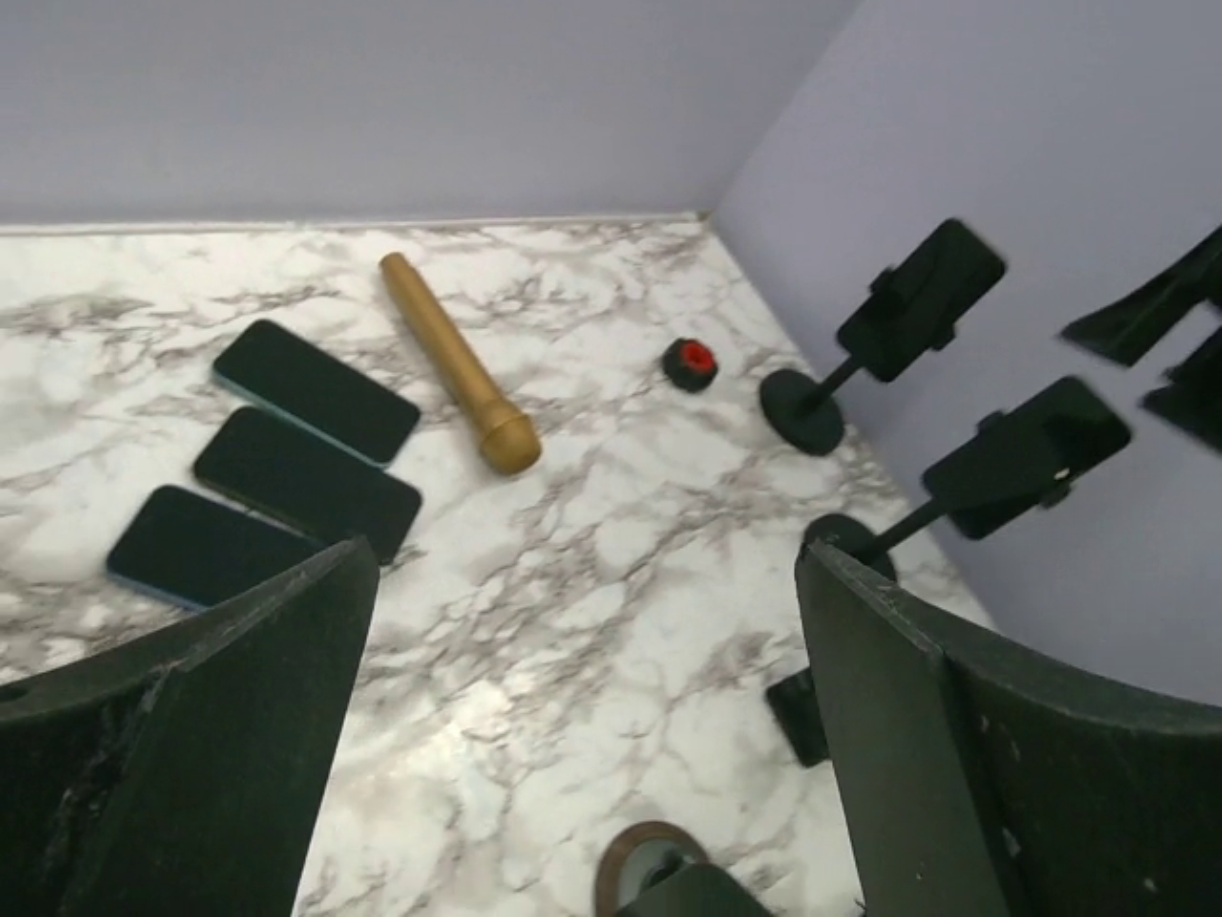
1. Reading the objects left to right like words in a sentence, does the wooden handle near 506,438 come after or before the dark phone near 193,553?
after
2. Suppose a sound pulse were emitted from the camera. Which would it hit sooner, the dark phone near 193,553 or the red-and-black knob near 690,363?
the dark phone
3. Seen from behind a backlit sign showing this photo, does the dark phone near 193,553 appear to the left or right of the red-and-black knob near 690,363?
right
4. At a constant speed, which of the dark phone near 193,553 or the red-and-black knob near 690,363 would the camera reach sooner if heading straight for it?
the dark phone
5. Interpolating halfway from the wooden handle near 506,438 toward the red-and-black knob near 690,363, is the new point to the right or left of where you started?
right
